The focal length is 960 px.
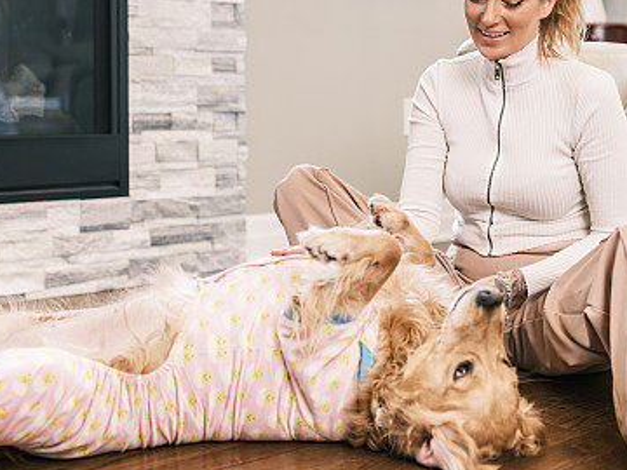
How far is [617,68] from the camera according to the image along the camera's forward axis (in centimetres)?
293

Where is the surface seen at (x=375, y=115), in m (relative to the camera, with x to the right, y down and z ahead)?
(0.26, -0.51, 4.03)

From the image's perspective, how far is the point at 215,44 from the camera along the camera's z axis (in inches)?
136

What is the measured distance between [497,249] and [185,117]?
1745 mm

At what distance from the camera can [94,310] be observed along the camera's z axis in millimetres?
1644

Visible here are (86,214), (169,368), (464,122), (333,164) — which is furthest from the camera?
(333,164)

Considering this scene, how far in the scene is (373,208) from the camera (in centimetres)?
152

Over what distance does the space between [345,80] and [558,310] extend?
2.38 m

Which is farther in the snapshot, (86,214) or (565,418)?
(86,214)

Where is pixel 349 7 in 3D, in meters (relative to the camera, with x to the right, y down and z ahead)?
(0.15, -0.94, 3.89)

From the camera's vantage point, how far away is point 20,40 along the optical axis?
3.15 meters

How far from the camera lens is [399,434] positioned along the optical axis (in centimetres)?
151

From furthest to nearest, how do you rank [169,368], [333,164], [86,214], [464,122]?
[333,164], [86,214], [464,122], [169,368]

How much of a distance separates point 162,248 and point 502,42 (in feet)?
5.97

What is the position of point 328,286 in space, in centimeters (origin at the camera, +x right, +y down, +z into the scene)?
(2, 8, 144)

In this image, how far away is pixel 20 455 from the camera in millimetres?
1588

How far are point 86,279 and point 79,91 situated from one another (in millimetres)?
623

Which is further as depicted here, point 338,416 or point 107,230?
point 107,230

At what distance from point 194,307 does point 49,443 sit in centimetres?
28

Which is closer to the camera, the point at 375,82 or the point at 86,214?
the point at 86,214

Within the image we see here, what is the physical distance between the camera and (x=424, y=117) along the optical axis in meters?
2.01

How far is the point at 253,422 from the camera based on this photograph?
160cm

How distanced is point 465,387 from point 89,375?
0.54 m
